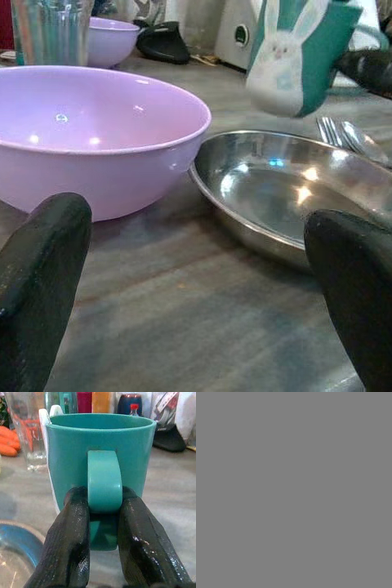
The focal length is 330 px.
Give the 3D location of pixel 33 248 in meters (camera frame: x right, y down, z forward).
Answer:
(-0.032, 0.011, 0.064)

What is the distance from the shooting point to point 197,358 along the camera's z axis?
12.7 cm

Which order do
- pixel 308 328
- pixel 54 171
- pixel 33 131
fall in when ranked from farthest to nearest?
pixel 33 131 > pixel 308 328 > pixel 54 171

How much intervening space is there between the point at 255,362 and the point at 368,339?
6.8cm

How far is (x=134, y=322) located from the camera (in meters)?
0.135

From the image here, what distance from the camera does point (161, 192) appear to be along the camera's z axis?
0.169 meters

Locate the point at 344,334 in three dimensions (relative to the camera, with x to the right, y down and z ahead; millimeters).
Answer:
(36, 34, 82)

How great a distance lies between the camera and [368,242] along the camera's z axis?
7.6 cm

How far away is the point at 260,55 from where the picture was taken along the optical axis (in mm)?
281

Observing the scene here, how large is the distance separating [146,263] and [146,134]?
101mm

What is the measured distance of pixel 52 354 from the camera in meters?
0.071

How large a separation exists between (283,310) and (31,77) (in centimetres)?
20.7

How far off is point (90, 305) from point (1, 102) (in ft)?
0.452

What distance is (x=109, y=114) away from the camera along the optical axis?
0.771 ft

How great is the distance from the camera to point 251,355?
0.133 m

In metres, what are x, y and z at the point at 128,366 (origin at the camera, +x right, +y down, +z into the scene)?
(-0.025, 0.062, 0.119)

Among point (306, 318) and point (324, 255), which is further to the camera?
point (306, 318)

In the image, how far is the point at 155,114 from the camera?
229 millimetres

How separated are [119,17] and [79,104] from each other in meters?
0.496

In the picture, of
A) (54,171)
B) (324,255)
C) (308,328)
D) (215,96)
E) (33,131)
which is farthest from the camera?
(215,96)

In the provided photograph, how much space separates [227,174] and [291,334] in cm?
12.2

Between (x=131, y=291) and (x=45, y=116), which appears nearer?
(x=131, y=291)

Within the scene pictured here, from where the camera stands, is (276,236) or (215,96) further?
(215,96)
